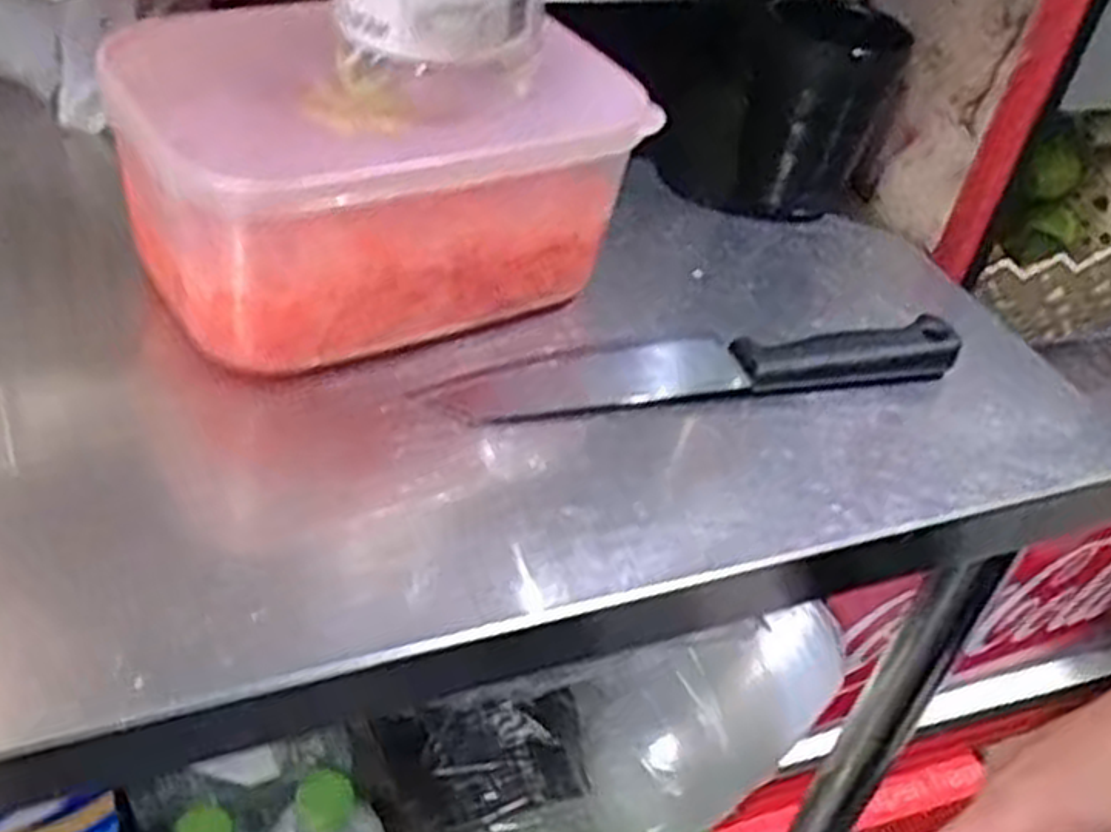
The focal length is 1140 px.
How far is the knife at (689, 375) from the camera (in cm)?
53.6
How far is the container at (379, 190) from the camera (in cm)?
53.0
